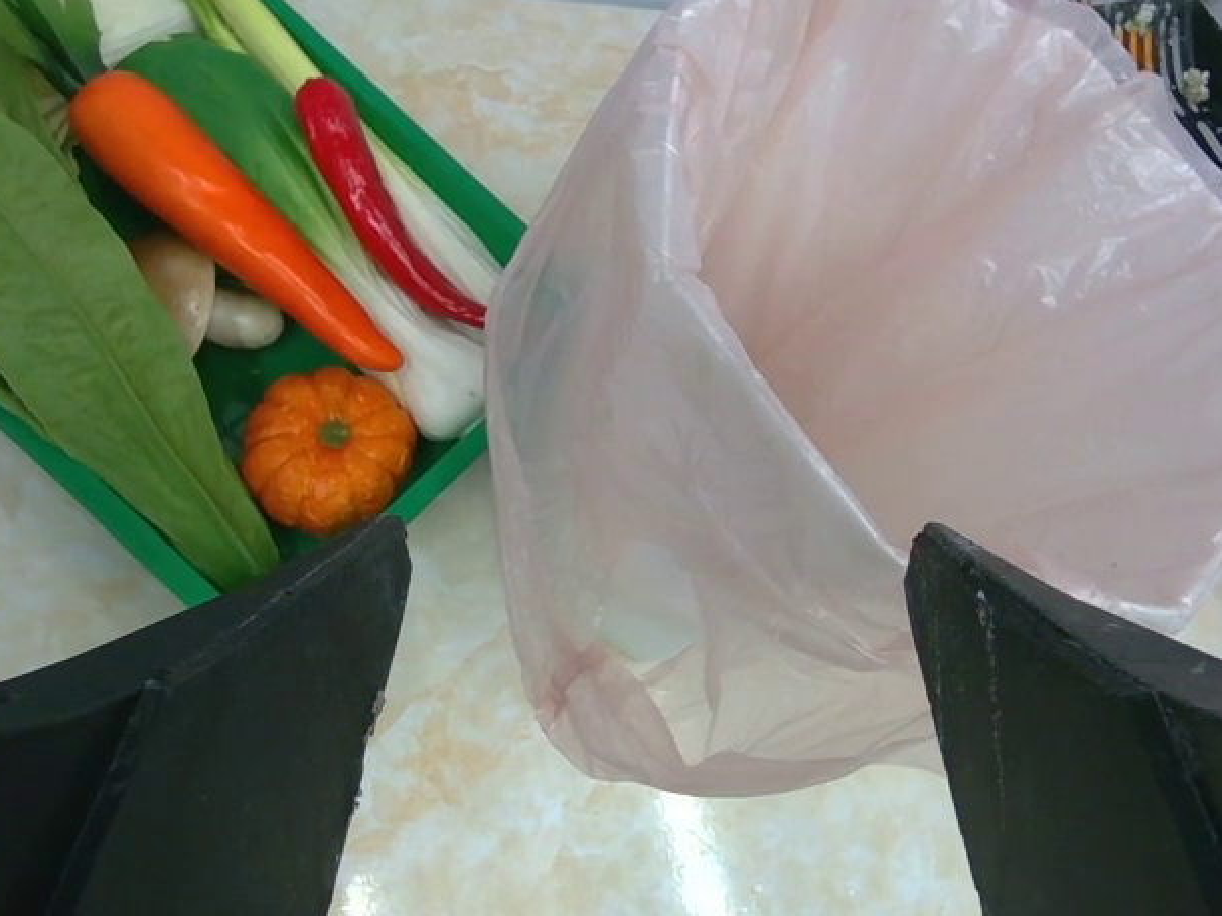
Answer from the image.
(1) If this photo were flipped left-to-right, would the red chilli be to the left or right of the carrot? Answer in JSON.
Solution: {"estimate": "left"}
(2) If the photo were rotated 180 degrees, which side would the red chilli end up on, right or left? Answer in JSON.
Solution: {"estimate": "right"}
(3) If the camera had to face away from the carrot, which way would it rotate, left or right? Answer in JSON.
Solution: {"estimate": "right"}
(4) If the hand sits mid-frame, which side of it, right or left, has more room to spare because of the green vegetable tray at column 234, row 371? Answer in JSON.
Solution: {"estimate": "right"}
